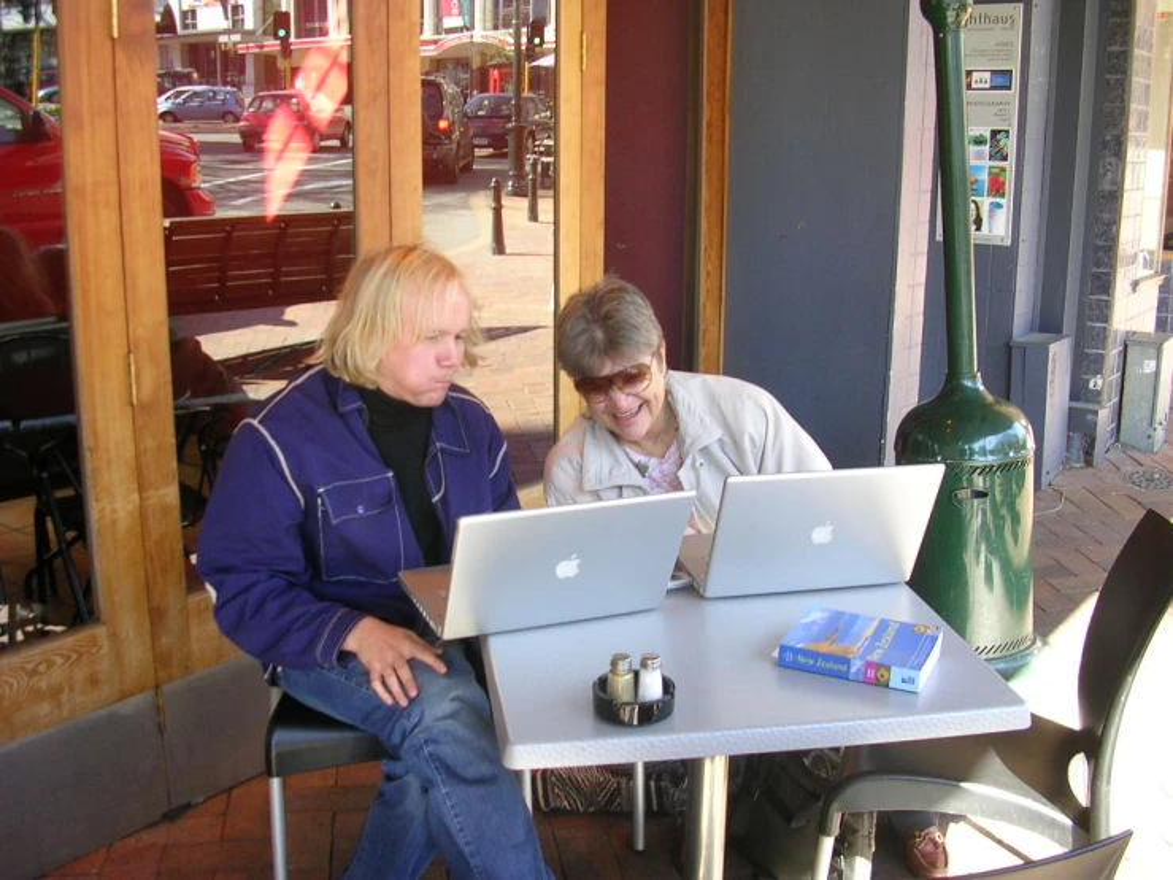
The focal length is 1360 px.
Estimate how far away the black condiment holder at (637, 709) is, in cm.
190.9
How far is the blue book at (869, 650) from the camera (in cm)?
210.2
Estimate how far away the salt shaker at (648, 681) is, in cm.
192.5
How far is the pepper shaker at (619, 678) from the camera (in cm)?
192.2
